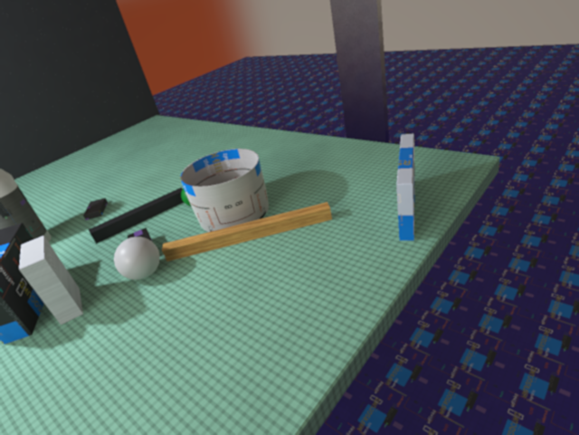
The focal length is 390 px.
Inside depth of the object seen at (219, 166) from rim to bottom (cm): 7.6 cm
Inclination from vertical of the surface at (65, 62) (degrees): 0 degrees
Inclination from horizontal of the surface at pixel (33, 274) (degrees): 90 degrees
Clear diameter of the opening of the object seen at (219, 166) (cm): 11.8 cm
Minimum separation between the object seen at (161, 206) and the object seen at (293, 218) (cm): 12.9 cm
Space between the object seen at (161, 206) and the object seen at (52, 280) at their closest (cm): 11.0 cm
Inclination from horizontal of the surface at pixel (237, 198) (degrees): 89 degrees
